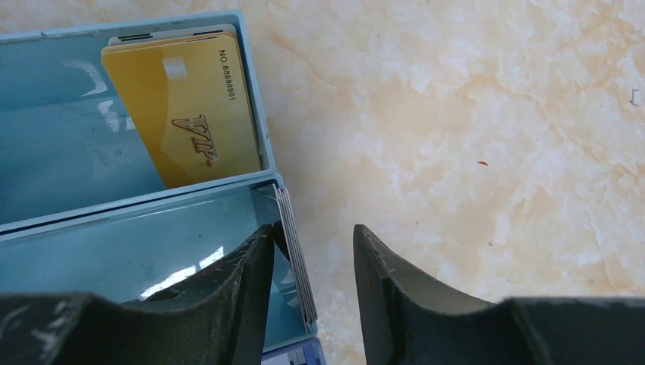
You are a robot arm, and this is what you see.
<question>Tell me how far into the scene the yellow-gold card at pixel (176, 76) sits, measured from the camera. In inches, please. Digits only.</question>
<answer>5.7</answer>
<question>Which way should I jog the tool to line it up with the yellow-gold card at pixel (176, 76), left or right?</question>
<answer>left</answer>
